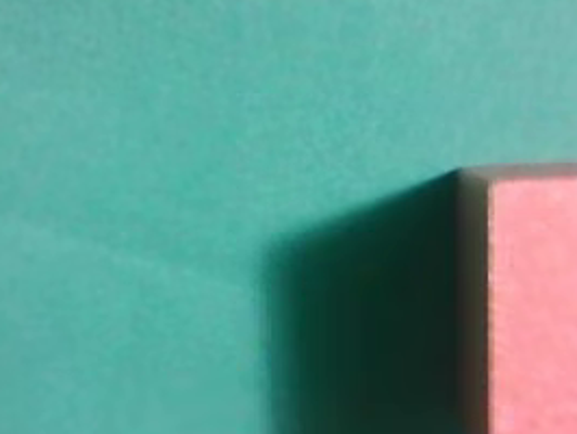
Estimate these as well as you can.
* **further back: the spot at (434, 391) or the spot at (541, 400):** the spot at (434, 391)
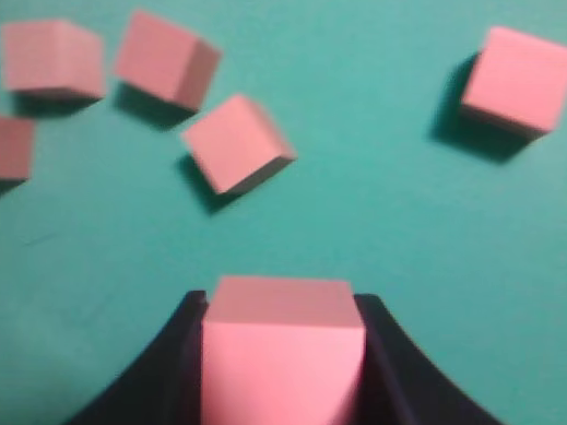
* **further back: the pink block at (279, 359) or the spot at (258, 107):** the spot at (258, 107)
